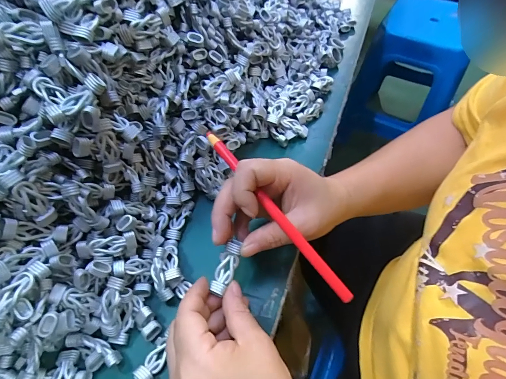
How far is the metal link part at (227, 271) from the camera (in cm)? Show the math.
Edges: (238, 240), (215, 295)
Physical size across the view ≈ 4.8 cm
Size in pixels = sqrt((238 - 215)^2 + (295 - 240)^2) = 60 px
Focal length ≈ 300 px
Distance from the camera = focal length * physical size / size in pixels = 300 * 4.8 / 60 = 24.0 cm
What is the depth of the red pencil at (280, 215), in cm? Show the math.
Edges: (206, 134), (350, 301)
Physical size across the view ≈ 17.3 cm
Size in pixels = sqrt((350 - 206)^2 + (301 - 134)^2) = 221 px
Distance from the camera = focal length * physical size / size in pixels = 300 * 17.3 / 221 = 23.5 cm
